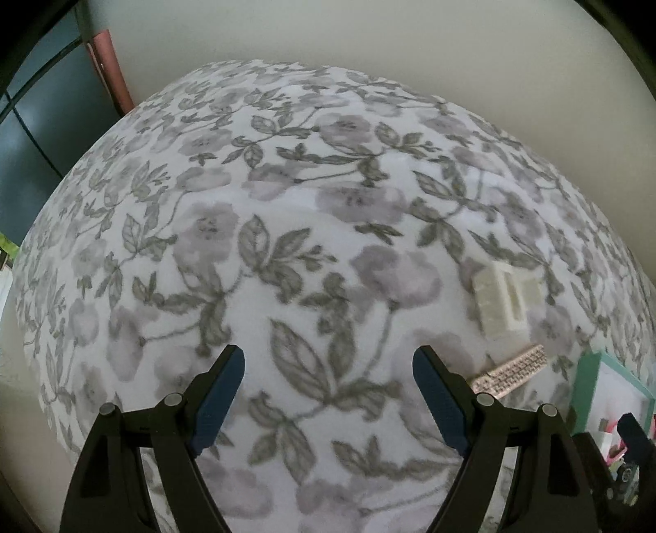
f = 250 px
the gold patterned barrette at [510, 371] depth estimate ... 13.3 cm
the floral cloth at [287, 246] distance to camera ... 18.5 cm
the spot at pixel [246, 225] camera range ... 19.4 cm
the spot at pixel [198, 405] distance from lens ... 6.9 cm
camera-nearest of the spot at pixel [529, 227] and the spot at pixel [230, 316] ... The spot at pixel [230, 316]
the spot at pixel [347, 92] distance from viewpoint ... 28.8 cm
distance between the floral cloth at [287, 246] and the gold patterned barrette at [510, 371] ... 18.8 cm
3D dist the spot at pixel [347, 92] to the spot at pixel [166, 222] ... 29.7 cm
